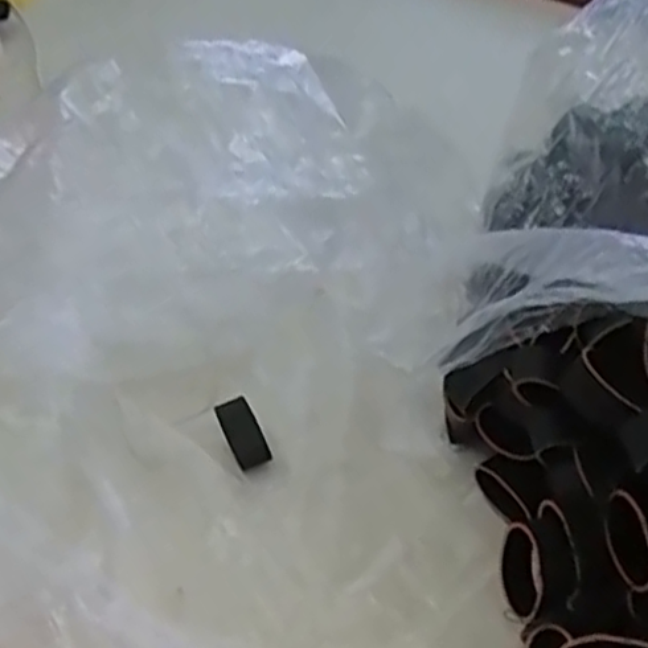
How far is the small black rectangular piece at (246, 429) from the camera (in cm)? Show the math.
Edge pixels: (229, 400), (258, 467)
Real size ≈ 3.9 cm
Size in the image = √((258 − 229)² + (467 − 400)²) = 73 px
Focal length ≈ 860 px
Depth = focal length × real size ÷ size in the image = 860 × 3.9 ÷ 73 = 45.9 cm
